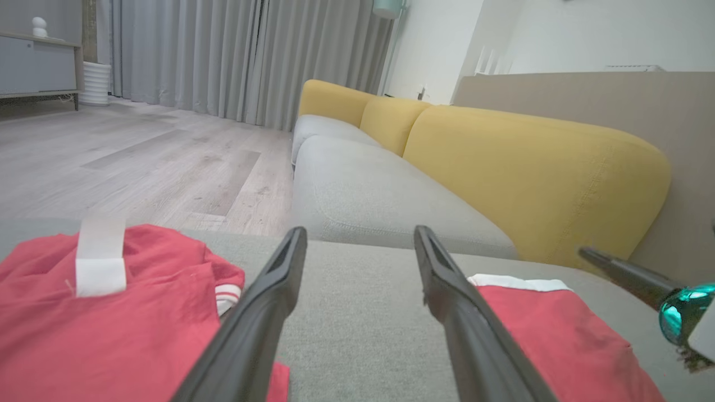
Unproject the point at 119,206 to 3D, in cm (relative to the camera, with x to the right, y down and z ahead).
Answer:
(-89.5, 2.1, 100.7)

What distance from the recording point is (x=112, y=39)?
2.728 metres

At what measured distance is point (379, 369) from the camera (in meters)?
0.213

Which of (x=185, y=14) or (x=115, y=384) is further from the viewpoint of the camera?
(x=185, y=14)

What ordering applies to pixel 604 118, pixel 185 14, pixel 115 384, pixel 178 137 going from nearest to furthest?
pixel 115 384 < pixel 604 118 < pixel 178 137 < pixel 185 14

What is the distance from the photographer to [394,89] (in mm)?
2906

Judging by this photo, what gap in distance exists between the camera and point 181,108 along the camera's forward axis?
10.220 feet

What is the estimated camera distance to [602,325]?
27.3 centimetres

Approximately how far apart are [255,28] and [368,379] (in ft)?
11.881

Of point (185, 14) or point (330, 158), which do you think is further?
point (185, 14)

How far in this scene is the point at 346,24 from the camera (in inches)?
124.47

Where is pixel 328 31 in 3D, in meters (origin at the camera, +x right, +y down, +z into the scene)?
(-0.328, -1.920, 3.152)

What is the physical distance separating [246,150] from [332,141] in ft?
3.629

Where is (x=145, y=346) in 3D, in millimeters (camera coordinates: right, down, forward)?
(-120, 82, 147)

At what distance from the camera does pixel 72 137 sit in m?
1.537

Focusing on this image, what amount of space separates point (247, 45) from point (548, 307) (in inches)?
141.79

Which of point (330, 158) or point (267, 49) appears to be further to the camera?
point (267, 49)

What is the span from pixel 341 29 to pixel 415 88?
4.660ft

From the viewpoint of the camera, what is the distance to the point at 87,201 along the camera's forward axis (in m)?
0.986

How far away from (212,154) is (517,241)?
1.863 m

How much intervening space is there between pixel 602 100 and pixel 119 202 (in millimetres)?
1800

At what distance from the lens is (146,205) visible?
3.493ft

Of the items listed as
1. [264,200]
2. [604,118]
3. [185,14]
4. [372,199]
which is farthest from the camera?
[185,14]
